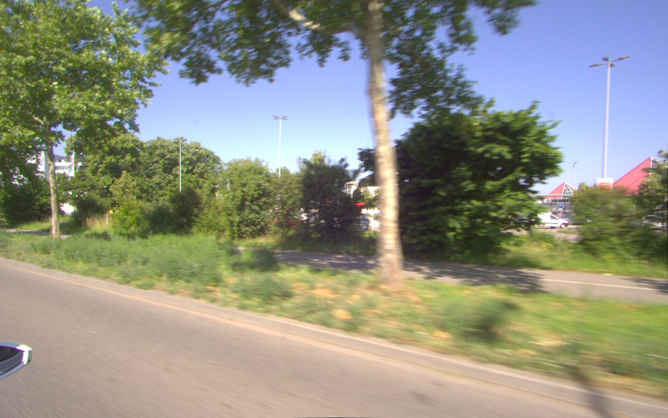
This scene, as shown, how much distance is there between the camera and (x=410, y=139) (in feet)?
42.1

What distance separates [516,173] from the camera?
12826 mm

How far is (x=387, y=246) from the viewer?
5.84m

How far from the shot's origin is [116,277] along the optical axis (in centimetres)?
724

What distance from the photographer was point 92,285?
740 centimetres

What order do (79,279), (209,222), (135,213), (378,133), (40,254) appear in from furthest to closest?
(135,213) > (209,222) > (40,254) > (79,279) > (378,133)

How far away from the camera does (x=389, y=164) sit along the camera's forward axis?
5.77 meters

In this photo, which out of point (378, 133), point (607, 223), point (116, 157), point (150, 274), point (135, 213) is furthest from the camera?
point (116, 157)

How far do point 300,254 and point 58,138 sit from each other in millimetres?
10962

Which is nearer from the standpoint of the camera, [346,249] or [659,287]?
[659,287]

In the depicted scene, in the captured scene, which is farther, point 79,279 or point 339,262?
point 339,262

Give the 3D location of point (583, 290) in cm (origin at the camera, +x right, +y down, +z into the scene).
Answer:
(508, 147, 696)

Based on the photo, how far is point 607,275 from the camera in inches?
349

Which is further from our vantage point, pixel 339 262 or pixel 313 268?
pixel 339 262

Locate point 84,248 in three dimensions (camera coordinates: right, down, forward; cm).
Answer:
(-710, 89, 968)

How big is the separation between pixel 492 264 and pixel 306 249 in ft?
23.5

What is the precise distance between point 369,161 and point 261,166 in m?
6.80

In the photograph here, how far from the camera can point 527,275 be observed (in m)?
8.80

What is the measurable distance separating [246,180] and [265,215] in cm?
194

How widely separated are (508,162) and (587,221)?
3.09 meters

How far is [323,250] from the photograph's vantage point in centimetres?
1391

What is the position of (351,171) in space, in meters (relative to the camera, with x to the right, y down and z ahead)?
(0.80, -2.01, 16.40)

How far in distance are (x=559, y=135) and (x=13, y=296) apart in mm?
14382
